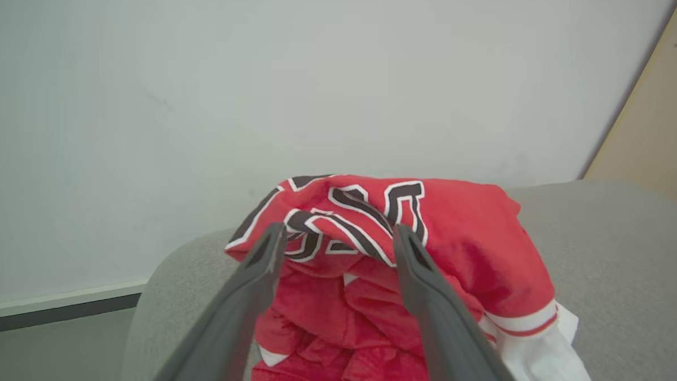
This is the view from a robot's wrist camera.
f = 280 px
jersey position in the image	[377, 213]
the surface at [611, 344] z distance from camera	17.3 cm
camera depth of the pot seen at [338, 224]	Pot not found
